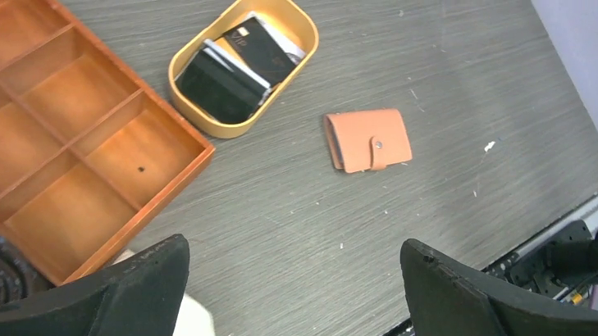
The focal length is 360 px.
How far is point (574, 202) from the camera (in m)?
0.586
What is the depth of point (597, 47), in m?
0.628
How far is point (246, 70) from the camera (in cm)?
39.5
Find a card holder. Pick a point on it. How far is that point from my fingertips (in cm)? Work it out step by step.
Where the fingertips would meet: at (293, 241), depth ≈ 14.9 cm
Card holder: at (365, 133), depth ≈ 44.5 cm
Ahead = object depth - fingertip depth = 44.5 - 14.9 = 29.6 cm
Right of the fingertips ≈ 8.6 cm
Down from the fingertips ≈ -10.0 cm
Straight-line distance = sqrt(ahead^2 + right^2 + down^2) = sqrt(29.6^2 + 8.6^2 + (-10.0)^2) = 32.4 cm
